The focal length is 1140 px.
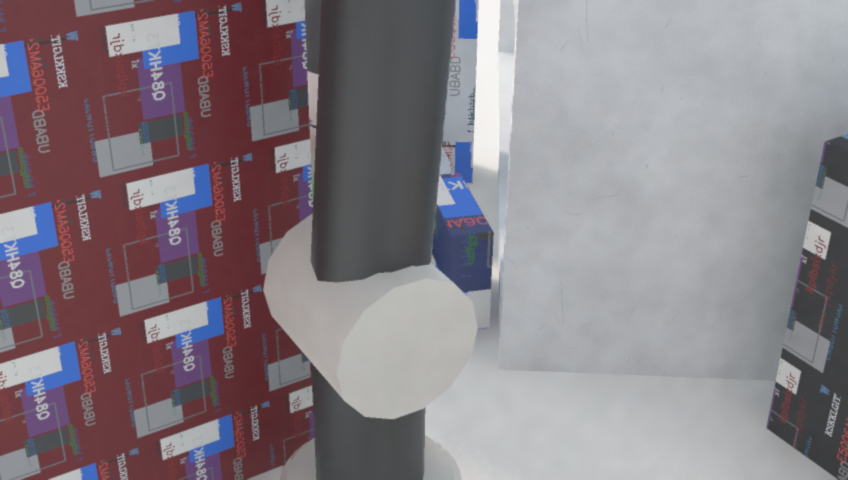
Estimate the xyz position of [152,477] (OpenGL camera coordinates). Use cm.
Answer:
(-13.3, -11.6, -55.7)

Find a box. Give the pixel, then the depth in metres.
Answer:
[464, 244], 0.681 metres

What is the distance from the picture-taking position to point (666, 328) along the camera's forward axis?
0.66 meters

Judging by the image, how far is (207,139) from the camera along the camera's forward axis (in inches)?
19.41

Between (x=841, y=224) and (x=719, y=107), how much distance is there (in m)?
0.09

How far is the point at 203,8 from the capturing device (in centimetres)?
46.6

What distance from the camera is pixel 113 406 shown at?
0.53 meters

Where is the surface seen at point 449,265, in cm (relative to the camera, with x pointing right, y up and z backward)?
(1.5, -1.5, -69.1)

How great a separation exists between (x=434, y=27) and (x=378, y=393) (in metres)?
0.15

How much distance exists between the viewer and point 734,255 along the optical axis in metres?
0.63

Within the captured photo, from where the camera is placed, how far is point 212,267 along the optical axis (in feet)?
1.72

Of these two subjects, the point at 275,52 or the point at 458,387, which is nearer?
the point at 275,52

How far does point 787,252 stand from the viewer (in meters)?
0.63

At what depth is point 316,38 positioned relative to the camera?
67.1 cm

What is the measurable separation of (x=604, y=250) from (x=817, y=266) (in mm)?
116

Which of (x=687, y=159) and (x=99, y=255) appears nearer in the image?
(x=99, y=255)

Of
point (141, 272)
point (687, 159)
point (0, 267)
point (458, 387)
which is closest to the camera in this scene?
point (0, 267)

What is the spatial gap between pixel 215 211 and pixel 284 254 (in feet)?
0.13
